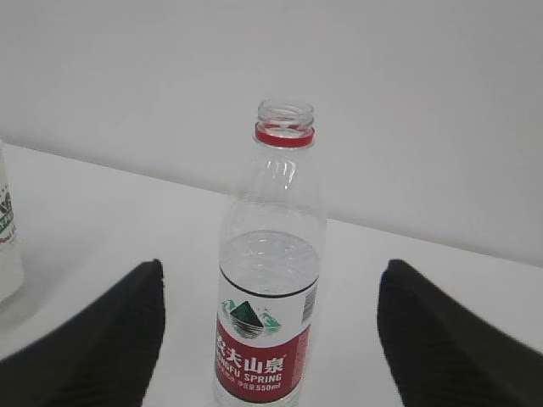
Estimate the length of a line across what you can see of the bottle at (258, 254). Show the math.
Real size ≈ 6.1 cm
Edges: (219, 250), (322, 261)
Apparent size = √((322 - 219)² + (261 - 250)²) = 104 px
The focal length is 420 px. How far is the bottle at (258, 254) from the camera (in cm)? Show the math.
Distance from the camera = focal length · real size / apparent size = 420 · 6.1 / 104 = 24.6 cm
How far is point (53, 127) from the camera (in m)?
0.615
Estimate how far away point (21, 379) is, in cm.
6.5
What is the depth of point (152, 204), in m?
0.532
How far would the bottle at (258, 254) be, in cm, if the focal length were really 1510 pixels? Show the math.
Distance from the camera = focal length · real size / apparent size = 1510 · 6.1 / 104 = 88.6 cm
